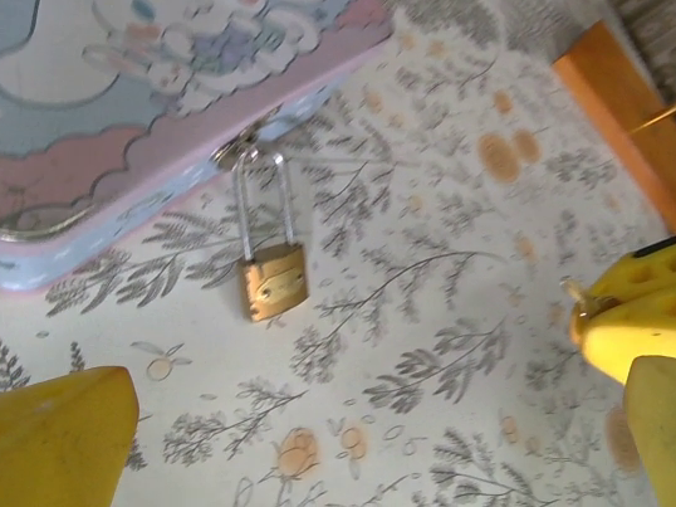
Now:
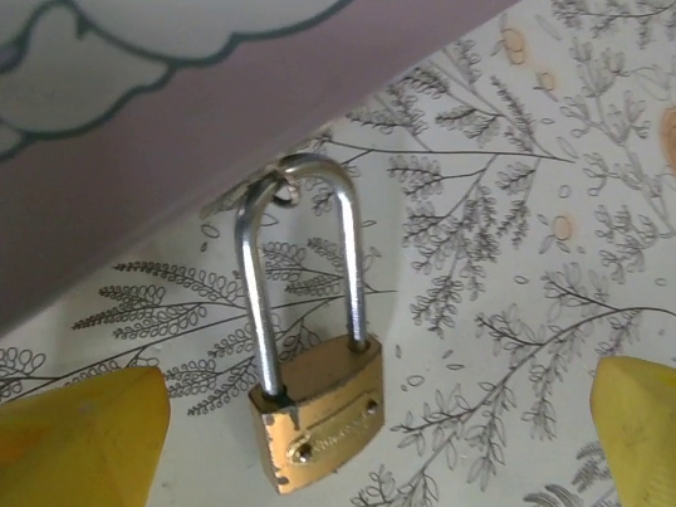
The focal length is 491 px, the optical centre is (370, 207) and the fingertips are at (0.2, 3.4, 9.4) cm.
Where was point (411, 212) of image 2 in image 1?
[316, 192]
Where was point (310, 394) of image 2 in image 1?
[267, 259]
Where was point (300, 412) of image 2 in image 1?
[263, 266]
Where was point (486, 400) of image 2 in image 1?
[372, 297]
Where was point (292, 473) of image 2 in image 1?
[260, 306]
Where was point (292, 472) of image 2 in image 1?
[260, 305]
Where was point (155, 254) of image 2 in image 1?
[180, 208]
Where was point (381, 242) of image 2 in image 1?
[300, 207]
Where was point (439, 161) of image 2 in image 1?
[331, 165]
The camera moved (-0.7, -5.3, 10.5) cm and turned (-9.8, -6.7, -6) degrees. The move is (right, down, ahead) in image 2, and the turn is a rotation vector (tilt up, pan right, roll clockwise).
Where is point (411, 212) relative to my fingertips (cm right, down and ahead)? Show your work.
Match in image 1: (316, 192)
Lens distortion: small
With the camera's turn undone = (316, 192) rotated by (9.8, 6.7, 6) degrees = (379, 104)
Shift in y = 104 − 212 = -108 px
Pixels from centre = 104 − 207 = -103 px
Depth = (focal length × move down − pixels from centre × move ahead) / shift = (491 × (-5.3) − (-103) × 10.5) / (-108) = (-2602.3 − (-1081.5)) / (-108) = -1520.8 / (-108) = 14.1 cm
Right of the camera = (x − centre x) × depth / focal length = (411 − 370) × 14.1 / 491 = 1.2 cm
Down from the camera = (y − centre y) × depth / focal length = (212 − 207) × 14.1 / 491 = 0.1 cm
Offset = (right, down, depth) − fingertips = (1.2, 0.1, 14.1) − (0.2, 3.4, 9.4) = (1.0, -3.3, 4.7) cm
Between the fingers? no
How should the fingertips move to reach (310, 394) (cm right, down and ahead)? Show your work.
Match in image 1: (267, 259)
Lens distortion: small
With the camera's turn undone = (267, 259) rotated by (9.8, 6.7, 6) degrees = (326, 167)
Shift in y = 167 − 394 = -227 px
Pixels from centre = 167 − 207 = -40 px
Depth = (focal length × move down − pixels from centre × move ahead) / shift = (491 × (-5.3) − (-40) × 10.5) / (-227) = (-2602.3 − (-420)) / (-227) = -2182.3 / (-227) = 9.6 cm
Right of the camera = (x − centre x) × depth / focal length = (310 − 370) × 9.6 / 491 = -1.2 cm
Down from the camera = (y − centre y) × depth / focal length = (394 − 207) × 9.6 / 491 = 3.7 cm
Offset = (right, down, depth) − fingertips = (-1.2, 3.7, 9.6) − (0.2, 3.4, 9.4) = (-1.4, 0.3, 0.2) cm
Between the fingers? yes
